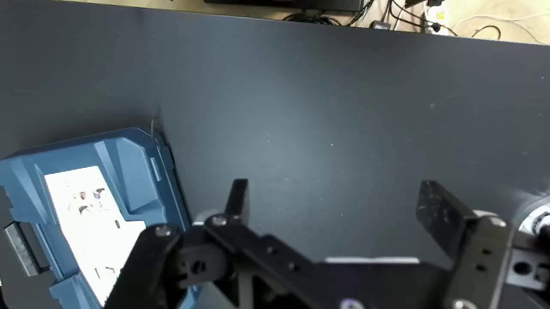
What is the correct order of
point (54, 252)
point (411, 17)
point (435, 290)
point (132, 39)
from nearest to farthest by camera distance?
point (435, 290) → point (132, 39) → point (54, 252) → point (411, 17)

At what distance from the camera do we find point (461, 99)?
57.7 cm

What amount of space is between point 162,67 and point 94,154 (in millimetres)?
187

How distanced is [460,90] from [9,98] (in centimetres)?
82.0

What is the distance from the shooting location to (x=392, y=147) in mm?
603

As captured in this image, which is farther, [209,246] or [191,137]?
[191,137]

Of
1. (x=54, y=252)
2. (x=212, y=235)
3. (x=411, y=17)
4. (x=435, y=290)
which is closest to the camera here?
(x=435, y=290)

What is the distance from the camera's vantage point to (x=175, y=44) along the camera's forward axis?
547 millimetres

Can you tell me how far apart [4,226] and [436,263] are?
2.938 ft

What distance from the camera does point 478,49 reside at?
551mm

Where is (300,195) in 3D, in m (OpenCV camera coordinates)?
(0.047, 0.078, 0.632)

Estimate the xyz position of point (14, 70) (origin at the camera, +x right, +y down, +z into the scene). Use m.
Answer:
(-0.466, -0.152, 0.561)

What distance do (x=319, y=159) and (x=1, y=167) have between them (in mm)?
549

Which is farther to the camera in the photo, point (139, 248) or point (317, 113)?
point (317, 113)

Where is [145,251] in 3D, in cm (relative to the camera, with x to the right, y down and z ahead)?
(-4.1, 3.0, 9.8)

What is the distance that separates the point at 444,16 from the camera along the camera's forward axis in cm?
132.0

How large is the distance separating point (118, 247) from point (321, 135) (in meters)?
0.425

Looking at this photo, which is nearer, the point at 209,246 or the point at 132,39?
the point at 209,246

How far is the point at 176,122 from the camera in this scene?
58.7cm

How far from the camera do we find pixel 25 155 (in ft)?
1.719

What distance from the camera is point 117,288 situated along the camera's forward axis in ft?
0.274

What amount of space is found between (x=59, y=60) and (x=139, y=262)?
0.609 m

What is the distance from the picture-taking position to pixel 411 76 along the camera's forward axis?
1.854ft
